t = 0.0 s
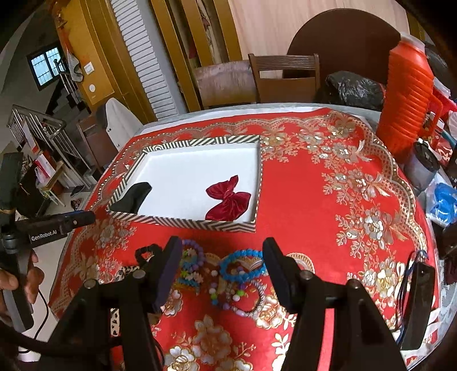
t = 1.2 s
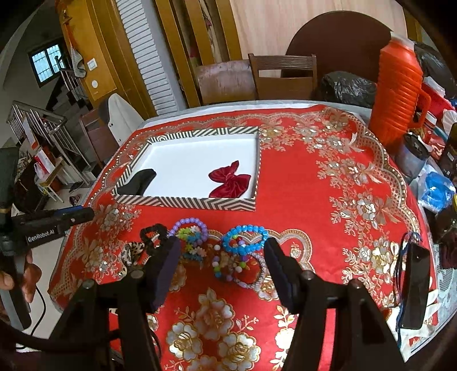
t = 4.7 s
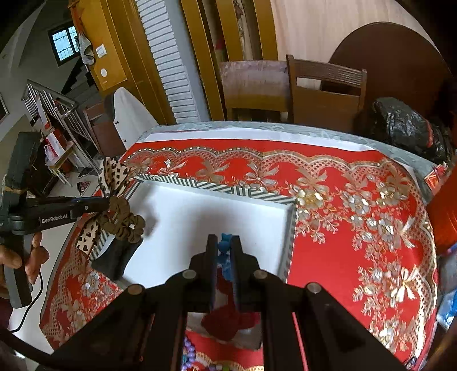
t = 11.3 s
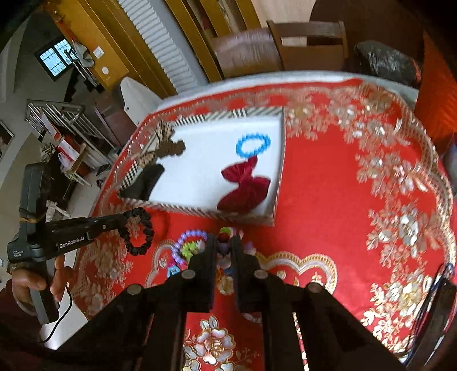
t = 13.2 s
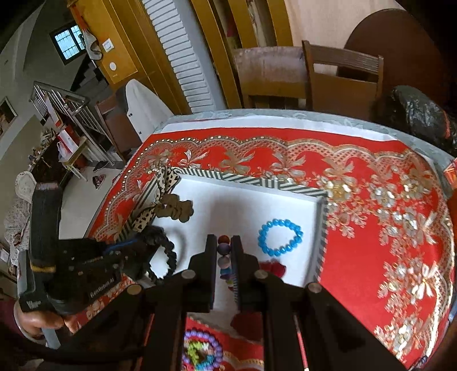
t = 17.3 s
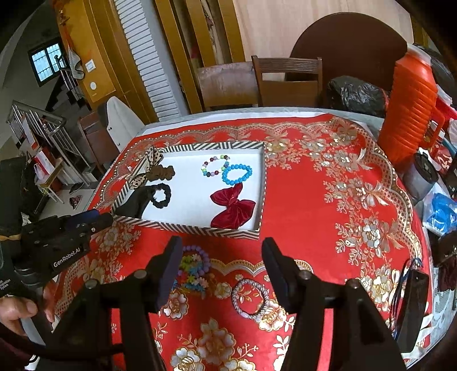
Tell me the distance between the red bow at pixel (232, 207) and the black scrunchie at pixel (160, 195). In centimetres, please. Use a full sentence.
The straight-line distance between the red bow at pixel (232, 207) and the black scrunchie at pixel (160, 195) is 18.3 centimetres.
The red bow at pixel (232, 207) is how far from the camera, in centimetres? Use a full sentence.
From the viewpoint of this photo, the red bow at pixel (232, 207) is 30.4 centimetres away.
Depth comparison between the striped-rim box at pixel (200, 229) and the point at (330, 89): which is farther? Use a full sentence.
Between the striped-rim box at pixel (200, 229) and the point at (330, 89), the object deeper in the scene is the point at (330, 89).
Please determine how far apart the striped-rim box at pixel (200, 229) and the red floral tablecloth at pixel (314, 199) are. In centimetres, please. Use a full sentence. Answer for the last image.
The distance of the striped-rim box at pixel (200, 229) from the red floral tablecloth at pixel (314, 199) is about 22.2 centimetres.
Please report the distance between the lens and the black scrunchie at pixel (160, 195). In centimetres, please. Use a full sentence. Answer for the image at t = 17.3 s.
The z-distance from the camera to the black scrunchie at pixel (160, 195) is 38.9 centimetres.
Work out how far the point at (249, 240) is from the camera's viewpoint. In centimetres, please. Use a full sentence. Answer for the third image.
The point at (249, 240) has a depth from the camera of 26.6 centimetres.
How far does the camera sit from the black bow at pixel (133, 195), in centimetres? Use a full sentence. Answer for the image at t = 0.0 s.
Seen from the camera, the black bow at pixel (133, 195) lies at a depth of 34.8 centimetres.
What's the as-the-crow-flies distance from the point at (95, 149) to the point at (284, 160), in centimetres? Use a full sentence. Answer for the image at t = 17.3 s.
The distance of the point at (95, 149) from the point at (284, 160) is about 123.5 centimetres.
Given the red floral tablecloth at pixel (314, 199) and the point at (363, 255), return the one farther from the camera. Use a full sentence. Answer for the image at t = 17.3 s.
Of the red floral tablecloth at pixel (314, 199) and the point at (363, 255), the one farther from the camera is the red floral tablecloth at pixel (314, 199).
